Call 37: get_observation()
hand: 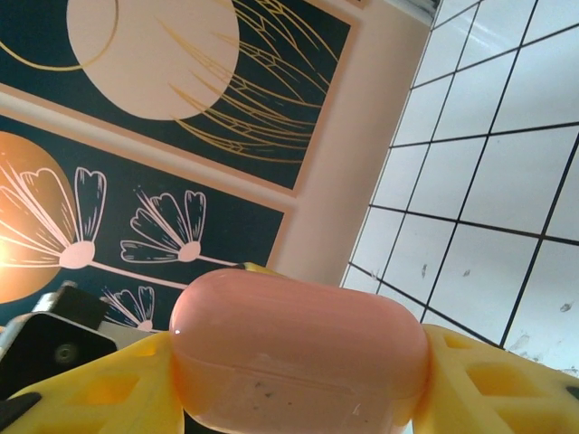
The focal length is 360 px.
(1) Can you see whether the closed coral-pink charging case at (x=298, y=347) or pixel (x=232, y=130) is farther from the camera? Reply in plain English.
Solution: In this photo, of the closed coral-pink charging case at (x=298, y=347) and pixel (x=232, y=130), the more distant one is pixel (x=232, y=130).
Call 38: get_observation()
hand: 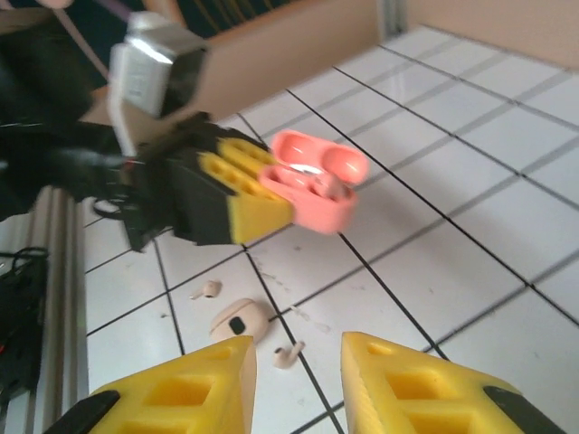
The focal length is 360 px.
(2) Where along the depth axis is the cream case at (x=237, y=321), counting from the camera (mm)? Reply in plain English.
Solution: The estimated depth of the cream case at (x=237, y=321) from the camera is 328 mm.
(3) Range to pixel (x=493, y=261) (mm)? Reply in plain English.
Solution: From the lens, pixel (x=493, y=261) is about 328 mm away.
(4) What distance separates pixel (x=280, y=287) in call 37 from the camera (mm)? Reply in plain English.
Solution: The camera is separated from pixel (x=280, y=287) in call 37 by 78 mm.
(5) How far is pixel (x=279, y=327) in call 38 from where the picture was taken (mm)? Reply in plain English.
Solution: Pixel (x=279, y=327) in call 38 lies at roughly 339 mm from the camera.
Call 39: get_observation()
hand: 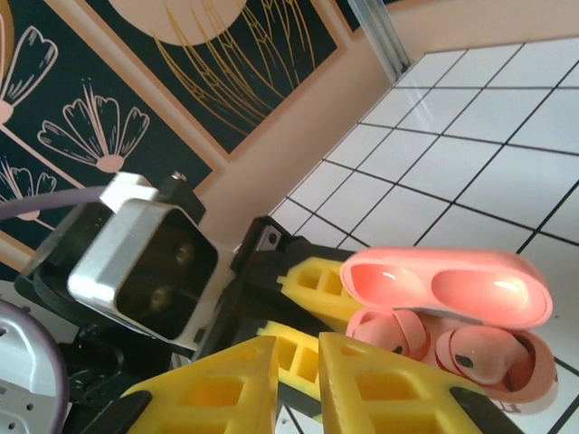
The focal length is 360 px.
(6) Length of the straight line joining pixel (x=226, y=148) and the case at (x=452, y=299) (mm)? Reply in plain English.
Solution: From pixel (x=226, y=148) to the case at (x=452, y=299) it is 621 mm.
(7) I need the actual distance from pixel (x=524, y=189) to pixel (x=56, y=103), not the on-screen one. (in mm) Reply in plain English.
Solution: A straight line from pixel (x=524, y=189) to pixel (x=56, y=103) would be 648 mm long.
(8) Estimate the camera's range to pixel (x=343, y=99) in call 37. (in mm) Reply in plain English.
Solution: The camera sees pixel (x=343, y=99) in call 37 at a depth of 637 mm.
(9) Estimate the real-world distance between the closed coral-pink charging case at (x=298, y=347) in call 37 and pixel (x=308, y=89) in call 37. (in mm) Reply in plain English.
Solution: The real-world distance between the closed coral-pink charging case at (x=298, y=347) in call 37 and pixel (x=308, y=89) in call 37 is approximately 608 mm.
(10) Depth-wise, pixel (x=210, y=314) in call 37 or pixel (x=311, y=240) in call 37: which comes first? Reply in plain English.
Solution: In the depth comparison of pixel (x=210, y=314) in call 37 and pixel (x=311, y=240) in call 37, the closer one is pixel (x=210, y=314) in call 37.
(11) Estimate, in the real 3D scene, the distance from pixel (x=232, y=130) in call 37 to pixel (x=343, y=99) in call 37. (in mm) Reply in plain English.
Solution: Taking depth into account, pixel (x=232, y=130) in call 37 and pixel (x=343, y=99) in call 37 are 207 mm apart.
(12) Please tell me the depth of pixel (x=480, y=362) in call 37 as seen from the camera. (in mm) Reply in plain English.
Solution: The distance from the camera to pixel (x=480, y=362) in call 37 is 70 mm.
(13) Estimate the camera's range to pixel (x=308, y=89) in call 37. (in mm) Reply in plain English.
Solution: The distance between the lens and pixel (x=308, y=89) in call 37 is 622 mm.
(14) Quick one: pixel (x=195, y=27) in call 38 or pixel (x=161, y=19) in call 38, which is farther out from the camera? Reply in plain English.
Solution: Comparing pixel (x=195, y=27) in call 38 and pixel (x=161, y=19) in call 38, the more distant object is pixel (x=195, y=27) in call 38.
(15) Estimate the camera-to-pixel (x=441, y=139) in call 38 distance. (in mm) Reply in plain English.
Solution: Pixel (x=441, y=139) in call 38 appears at a camera distance of 458 mm.
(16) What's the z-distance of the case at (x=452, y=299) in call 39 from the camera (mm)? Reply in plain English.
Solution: Measured from the camera, the case at (x=452, y=299) in call 39 is 105 mm away.
